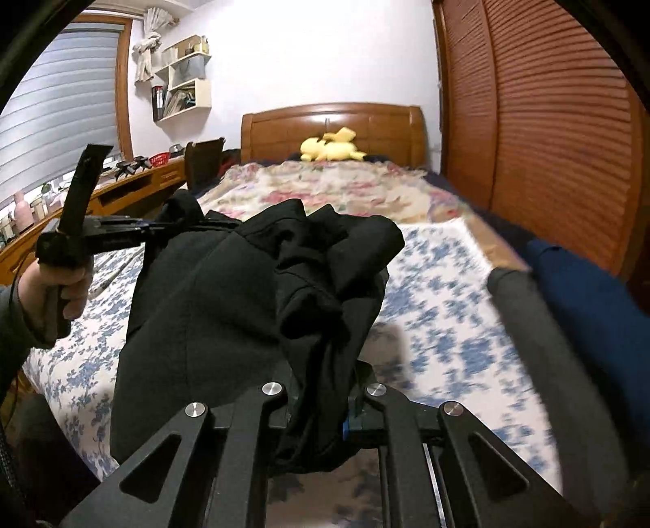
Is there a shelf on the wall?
Yes, near the window.
which one closer to camera, point <499, 144> or point <315, 135>? Use a full sentence.
Between point <499, 144> and point <315, 135>, the one more in the foreground is point <499, 144>.
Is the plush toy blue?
No, the plush toy is yellow.
The black garment at pixel <228, 308> is how far from the camera, in millimetres? Use a full sentence.
The camera depth at the black garment at pixel <228, 308> is 119 mm.
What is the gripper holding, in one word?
Clothing
The black garment at pixel <228, 308> from point <270, 265>, distance, in millimetres? Use a full sentence.
From the black garment at pixel <228, 308> to point <270, 265> it is 32 mm.
